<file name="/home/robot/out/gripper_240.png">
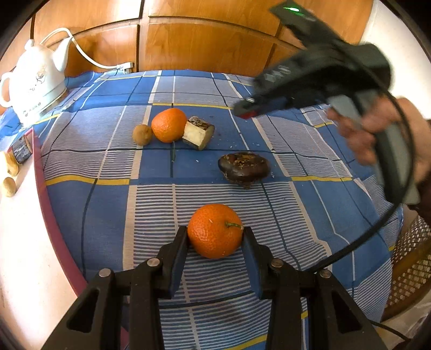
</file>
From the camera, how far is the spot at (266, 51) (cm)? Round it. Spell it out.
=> Thirty-six centimetres
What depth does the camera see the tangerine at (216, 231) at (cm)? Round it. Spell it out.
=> Ten centimetres
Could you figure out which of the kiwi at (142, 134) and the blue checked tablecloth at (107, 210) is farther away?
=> The kiwi
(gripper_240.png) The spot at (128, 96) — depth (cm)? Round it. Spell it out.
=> Twenty-four centimetres
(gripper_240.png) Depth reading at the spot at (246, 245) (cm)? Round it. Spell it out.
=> Ten centimetres
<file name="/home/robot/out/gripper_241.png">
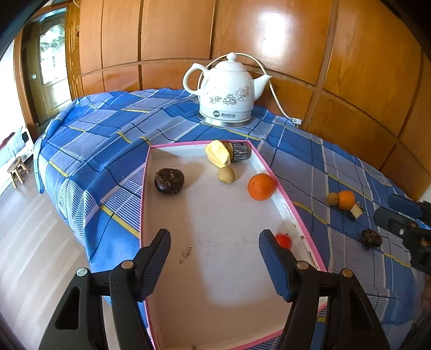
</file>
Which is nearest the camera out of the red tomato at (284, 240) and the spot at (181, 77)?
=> The red tomato at (284, 240)
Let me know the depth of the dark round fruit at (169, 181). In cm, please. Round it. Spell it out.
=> Twenty-two centimetres
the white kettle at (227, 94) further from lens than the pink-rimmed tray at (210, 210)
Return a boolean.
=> True
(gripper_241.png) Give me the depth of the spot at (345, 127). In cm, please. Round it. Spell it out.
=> Forty-one centimetres
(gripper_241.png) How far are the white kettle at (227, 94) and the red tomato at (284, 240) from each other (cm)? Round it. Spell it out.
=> Thirty-four centimetres
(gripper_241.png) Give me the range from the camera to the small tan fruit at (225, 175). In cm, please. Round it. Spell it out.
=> Twenty-five centimetres
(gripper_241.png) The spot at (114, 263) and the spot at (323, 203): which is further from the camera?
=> The spot at (323, 203)
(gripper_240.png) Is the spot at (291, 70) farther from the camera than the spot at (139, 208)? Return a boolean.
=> False
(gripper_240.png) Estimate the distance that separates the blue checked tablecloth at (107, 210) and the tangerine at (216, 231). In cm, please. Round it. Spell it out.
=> Nine centimetres
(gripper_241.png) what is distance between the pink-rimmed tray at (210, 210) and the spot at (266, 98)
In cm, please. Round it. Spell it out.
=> Forty-eight centimetres
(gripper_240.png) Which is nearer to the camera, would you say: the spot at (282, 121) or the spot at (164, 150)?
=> The spot at (164, 150)
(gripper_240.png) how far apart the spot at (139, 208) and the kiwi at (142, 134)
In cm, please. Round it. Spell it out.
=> Eight centimetres
